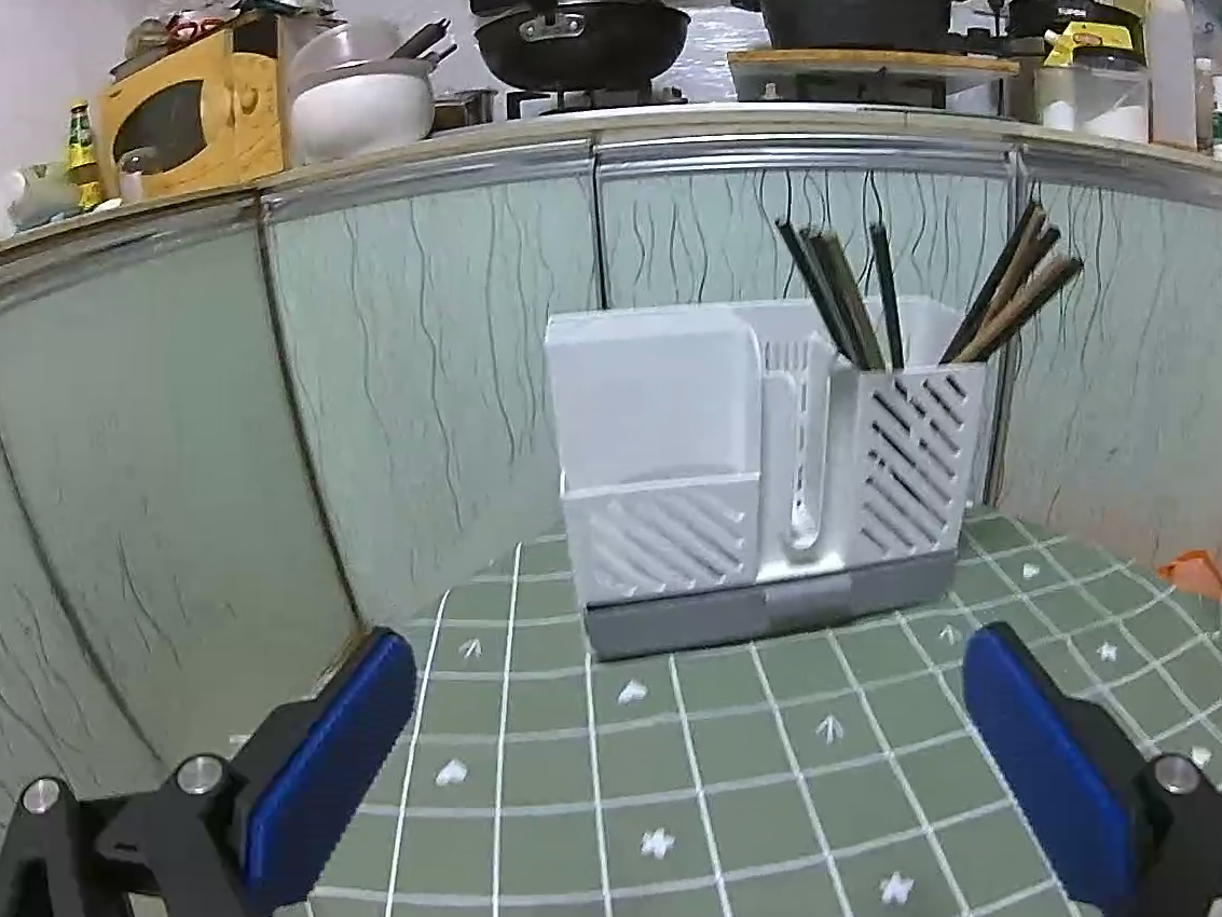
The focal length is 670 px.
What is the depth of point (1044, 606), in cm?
39.3
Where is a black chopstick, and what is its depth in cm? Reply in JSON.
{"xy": [888, 300], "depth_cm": 29.8}
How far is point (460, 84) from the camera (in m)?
1.11
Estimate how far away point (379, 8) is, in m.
1.05
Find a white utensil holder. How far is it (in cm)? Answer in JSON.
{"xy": [827, 509], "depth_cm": 36.9}
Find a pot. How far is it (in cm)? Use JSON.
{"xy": [846, 3], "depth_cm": 72.9}
